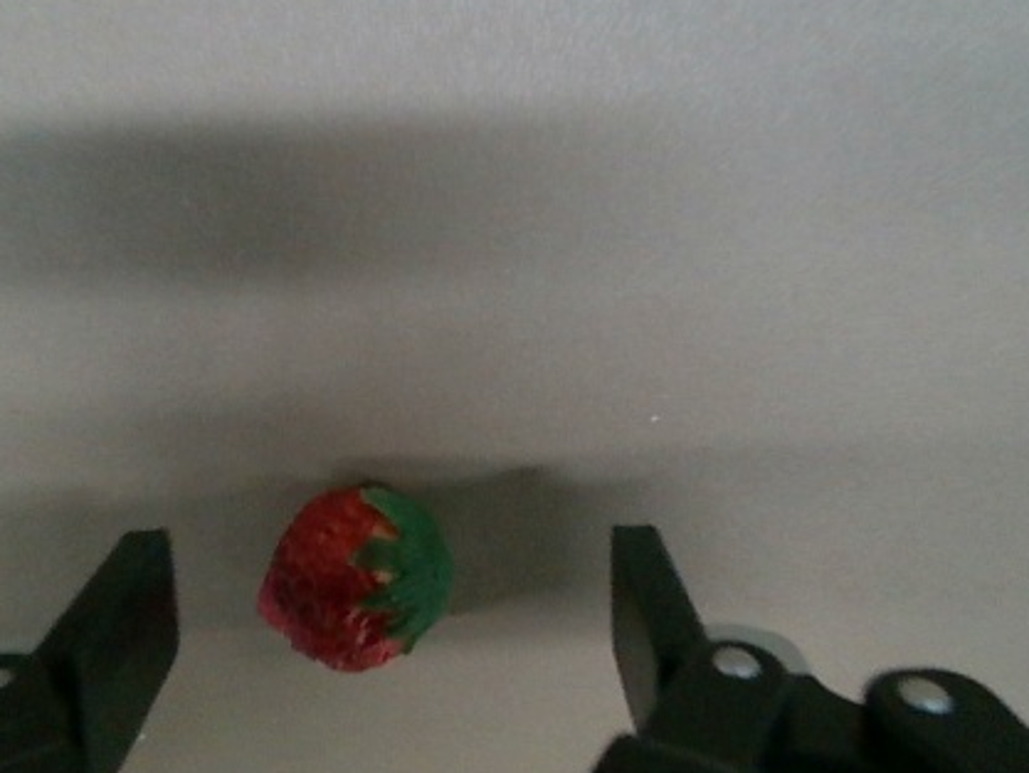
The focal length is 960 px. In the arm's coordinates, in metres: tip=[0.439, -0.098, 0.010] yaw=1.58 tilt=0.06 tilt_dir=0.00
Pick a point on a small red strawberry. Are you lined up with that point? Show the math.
Small red strawberry: at (359, 581)
Where the gripper would land: (397, 601)
Error right in the picture ≈ -0.006 m
Error up in the picture ≈ 0.008 m
Picture right, in the arm's axes = (cos(yaw), sin(yaw)) = (cos(1.58), sin(1.58)) = (-0.009, 1.000)
Picture up, in the arm's axes = (-sin(yaw), cos(yaw)) = (-1.000, -0.009)
Move = error right * picture right + error up * picture up = -0.006 * (-0.009, 1.000) + 0.008 * (-1.000, -0.009) = (-0.008, -0.006) m
New position = tip + move = (0.439, -0.098) + (-0.008, -0.006) = (0.431, -0.104) m
Length of the move = sqrt((-0.008)^2 + (-0.006)^2) = 0.010 m
Lined up (within 0.02 m)? 0.010 < 0.02, so yes
